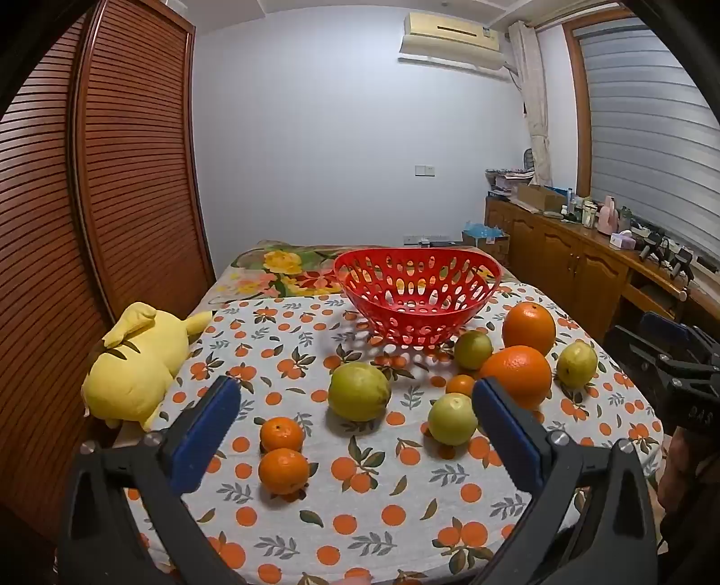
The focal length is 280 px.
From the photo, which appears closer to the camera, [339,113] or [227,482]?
[227,482]

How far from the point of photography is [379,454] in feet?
0.80

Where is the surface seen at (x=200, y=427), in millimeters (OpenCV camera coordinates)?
(-51, 42, 72)

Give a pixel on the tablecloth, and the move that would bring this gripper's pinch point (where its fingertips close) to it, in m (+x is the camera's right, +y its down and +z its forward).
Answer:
(383, 509), offset (0.022, 0.149, 0.059)

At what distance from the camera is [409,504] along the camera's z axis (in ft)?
0.63

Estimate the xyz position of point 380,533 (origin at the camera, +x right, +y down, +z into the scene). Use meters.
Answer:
(0.019, 0.195, 0.169)

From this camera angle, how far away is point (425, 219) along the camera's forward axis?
90.21 inches

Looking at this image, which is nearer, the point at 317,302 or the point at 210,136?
the point at 317,302

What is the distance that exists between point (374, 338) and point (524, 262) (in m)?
1.80

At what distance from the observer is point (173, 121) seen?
2.686 feet

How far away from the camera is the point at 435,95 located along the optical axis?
69.15 inches

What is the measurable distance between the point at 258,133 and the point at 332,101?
0.64 metres

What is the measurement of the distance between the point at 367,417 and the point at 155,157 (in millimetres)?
1154

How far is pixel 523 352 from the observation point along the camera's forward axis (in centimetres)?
25.5

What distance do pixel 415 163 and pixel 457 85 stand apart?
0.85 m

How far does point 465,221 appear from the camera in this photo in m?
2.31

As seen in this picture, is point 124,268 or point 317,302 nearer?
point 317,302

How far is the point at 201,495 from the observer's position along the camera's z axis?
18.7 cm
